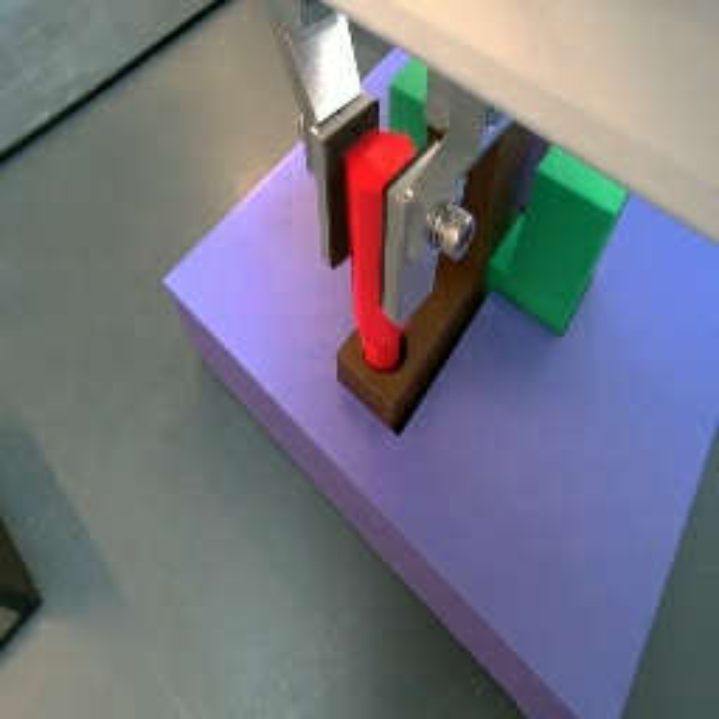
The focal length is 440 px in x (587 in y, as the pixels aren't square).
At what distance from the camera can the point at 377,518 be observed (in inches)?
6.95

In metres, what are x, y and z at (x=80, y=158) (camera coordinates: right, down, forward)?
(-0.218, -0.121, 0.349)

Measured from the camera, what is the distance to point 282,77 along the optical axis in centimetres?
38.0

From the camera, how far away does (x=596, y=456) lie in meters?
0.172

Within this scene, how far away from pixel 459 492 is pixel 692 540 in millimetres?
131

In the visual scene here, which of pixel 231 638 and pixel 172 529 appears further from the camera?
pixel 172 529

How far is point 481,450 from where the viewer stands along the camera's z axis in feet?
0.575

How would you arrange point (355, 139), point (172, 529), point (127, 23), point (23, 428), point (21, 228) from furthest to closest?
point (127, 23)
point (21, 228)
point (23, 428)
point (172, 529)
point (355, 139)

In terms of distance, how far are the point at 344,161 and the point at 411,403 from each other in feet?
0.285

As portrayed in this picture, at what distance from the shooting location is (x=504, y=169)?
0.530 ft

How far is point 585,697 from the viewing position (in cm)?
14.0

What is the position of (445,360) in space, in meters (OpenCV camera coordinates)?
(0.045, 0.001, 0.210)

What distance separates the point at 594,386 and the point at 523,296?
0.134ft

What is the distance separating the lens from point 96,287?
0.959ft

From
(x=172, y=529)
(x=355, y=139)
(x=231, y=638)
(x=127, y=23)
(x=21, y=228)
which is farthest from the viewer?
(x=127, y=23)

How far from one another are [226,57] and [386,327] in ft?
1.078

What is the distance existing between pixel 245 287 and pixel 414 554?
0.122 m

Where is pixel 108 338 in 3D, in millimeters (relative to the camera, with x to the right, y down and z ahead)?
(-154, -10, 275)

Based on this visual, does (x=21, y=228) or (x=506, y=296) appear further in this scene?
(x=21, y=228)

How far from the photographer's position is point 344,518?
0.728 ft

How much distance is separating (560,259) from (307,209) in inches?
5.05

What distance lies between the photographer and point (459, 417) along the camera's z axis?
7.15 inches
